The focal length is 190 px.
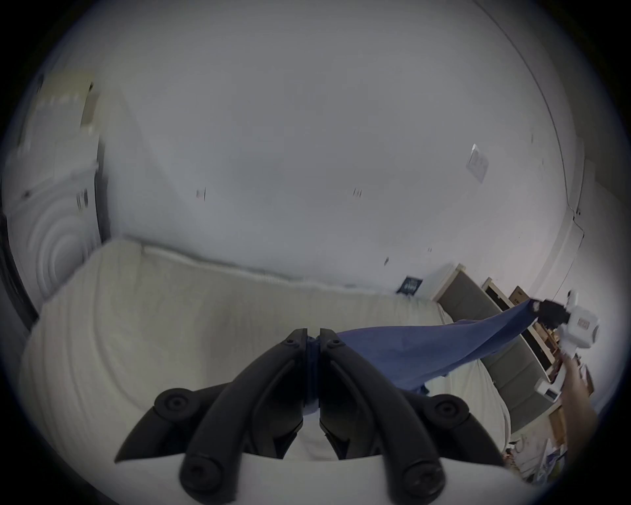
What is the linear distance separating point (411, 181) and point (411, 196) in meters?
0.073

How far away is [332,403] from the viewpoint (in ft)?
0.245

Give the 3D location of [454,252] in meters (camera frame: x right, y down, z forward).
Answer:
(0.956, -0.004, 1.056)

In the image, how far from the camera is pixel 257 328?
0.530 meters

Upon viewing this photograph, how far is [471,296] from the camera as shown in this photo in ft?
2.883

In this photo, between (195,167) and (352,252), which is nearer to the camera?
(195,167)

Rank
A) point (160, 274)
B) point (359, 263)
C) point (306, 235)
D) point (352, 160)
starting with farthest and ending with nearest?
point (359, 263), point (306, 235), point (352, 160), point (160, 274)

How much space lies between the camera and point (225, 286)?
24.52 inches

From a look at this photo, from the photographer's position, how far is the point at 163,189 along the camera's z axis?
60.4 centimetres

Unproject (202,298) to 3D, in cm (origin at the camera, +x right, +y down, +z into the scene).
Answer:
(-37.4, 14.9, 53.3)

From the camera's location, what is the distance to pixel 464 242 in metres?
1.026

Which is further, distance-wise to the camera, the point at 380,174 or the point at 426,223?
the point at 426,223

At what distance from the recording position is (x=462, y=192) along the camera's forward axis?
0.827m

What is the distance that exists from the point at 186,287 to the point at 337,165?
72.6 centimetres

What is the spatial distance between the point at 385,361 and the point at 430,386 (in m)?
0.717

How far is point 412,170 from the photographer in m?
0.735

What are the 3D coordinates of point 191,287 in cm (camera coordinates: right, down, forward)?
(-43.0, 11.7, 54.3)

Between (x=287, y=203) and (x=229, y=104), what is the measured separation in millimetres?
474

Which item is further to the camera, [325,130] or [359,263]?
[359,263]

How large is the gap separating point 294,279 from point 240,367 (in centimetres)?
47.9

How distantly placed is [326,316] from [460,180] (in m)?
1.008

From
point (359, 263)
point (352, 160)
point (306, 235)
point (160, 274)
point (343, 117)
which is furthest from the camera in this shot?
point (359, 263)

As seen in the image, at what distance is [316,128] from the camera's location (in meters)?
0.605
